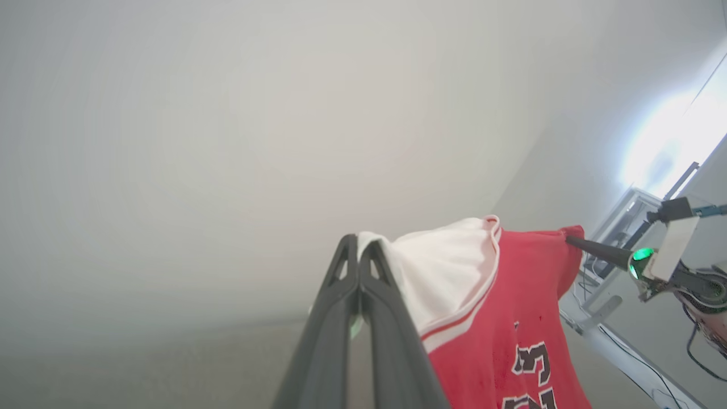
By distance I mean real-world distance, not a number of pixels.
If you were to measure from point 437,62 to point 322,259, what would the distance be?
1.165 ft

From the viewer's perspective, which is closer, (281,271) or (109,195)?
(109,195)

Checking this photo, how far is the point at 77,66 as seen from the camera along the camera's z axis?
0.239 metres

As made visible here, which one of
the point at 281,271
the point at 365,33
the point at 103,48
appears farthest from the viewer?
the point at 281,271

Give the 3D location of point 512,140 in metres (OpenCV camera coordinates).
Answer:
(0.296, -0.108, 0.542)

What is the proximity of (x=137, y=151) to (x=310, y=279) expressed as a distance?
0.317m

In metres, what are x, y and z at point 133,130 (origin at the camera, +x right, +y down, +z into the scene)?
(-0.235, -0.068, 0.284)

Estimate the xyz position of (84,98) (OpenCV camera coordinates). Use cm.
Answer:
(-26.0, -9.2, 25.3)

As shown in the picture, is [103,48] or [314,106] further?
[314,106]

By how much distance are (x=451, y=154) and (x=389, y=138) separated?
0.450 ft

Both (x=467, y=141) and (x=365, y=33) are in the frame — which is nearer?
(x=365, y=33)

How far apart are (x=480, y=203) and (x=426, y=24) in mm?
379

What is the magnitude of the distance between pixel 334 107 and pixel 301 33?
0.298 ft

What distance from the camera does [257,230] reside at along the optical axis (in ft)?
1.320

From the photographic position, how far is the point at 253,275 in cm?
43.7

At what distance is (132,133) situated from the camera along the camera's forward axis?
0.285m

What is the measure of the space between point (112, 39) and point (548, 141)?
2.336 feet

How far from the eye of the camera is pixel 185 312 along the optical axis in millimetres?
419

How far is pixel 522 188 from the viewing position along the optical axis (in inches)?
24.97

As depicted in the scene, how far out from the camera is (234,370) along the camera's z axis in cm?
28.2

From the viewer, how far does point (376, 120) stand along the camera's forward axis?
39.6 cm

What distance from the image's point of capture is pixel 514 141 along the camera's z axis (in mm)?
547

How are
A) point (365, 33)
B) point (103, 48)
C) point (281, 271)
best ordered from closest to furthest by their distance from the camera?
point (103, 48) < point (365, 33) < point (281, 271)
